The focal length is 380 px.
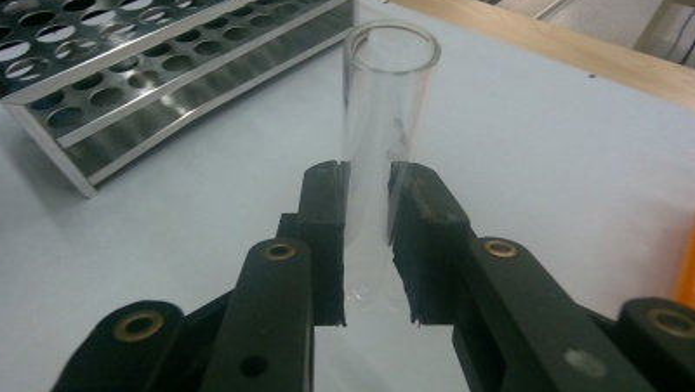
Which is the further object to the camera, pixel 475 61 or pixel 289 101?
pixel 475 61

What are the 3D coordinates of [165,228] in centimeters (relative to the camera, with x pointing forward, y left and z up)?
(20.8, 10.1, -1.8)

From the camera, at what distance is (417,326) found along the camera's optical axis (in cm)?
17.2

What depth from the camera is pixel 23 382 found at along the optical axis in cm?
15.9

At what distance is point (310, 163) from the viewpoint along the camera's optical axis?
238mm

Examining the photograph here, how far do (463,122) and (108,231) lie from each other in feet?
0.757

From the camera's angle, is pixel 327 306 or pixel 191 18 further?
pixel 191 18

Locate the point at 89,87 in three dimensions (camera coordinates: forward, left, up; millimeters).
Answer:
(207, 144, 61)

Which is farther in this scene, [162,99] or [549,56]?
[549,56]

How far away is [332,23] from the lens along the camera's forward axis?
30.9 centimetres

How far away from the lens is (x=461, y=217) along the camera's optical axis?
0.077 meters

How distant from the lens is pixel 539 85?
286 millimetres

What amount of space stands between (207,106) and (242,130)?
2.8 cm

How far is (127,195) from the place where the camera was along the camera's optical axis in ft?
0.733

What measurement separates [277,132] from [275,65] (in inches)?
2.36

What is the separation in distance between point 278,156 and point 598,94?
0.235 meters

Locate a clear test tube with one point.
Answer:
(384,120)

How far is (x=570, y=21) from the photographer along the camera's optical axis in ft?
5.735
